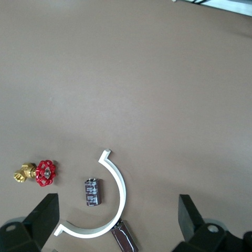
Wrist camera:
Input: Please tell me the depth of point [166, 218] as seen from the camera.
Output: 15.2in.
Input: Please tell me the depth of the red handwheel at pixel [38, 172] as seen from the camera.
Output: 15.2in.
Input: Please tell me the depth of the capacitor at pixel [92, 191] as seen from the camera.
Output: 15.3in.
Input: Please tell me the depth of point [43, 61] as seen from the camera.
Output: 17.4in.
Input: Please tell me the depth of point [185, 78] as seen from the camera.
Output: 15.3in.
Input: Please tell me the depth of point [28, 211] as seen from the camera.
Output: 17.2in.
